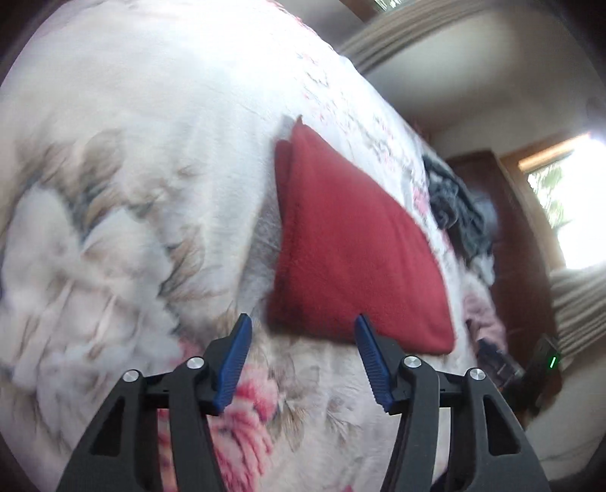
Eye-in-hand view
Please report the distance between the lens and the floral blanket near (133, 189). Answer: The distance between the lens and the floral blanket near (133, 189) is 11.4 cm.
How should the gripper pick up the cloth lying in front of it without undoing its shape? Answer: Pinch all the folded layers together gently and lift slowly so they stay folded.
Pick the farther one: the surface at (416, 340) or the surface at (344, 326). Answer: Comparing the surface at (416, 340) with the surface at (344, 326), the object at greater depth is the surface at (416, 340).
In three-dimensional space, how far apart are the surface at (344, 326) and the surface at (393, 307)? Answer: The surface at (344, 326) and the surface at (393, 307) sit about 11.8 cm from each other.
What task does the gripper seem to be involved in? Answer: It seems to be folding or handling cloth items on a bed.
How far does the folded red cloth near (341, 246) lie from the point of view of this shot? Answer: The distance from the camera to the folded red cloth near (341, 246) is 24.3 cm.
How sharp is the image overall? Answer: Soft and somewhat hazy
